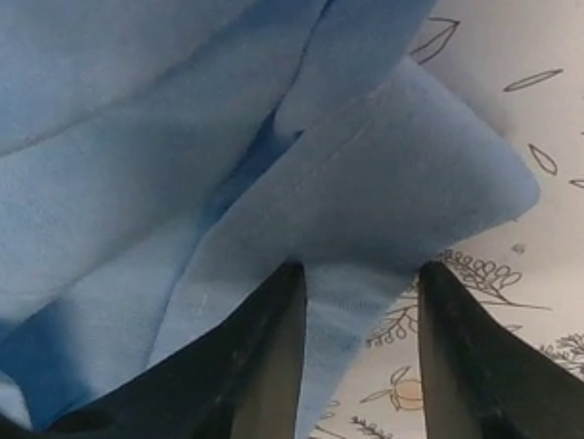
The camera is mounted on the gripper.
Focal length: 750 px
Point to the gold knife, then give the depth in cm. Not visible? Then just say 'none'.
none

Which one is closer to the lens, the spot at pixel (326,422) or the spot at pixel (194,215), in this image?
the spot at pixel (194,215)

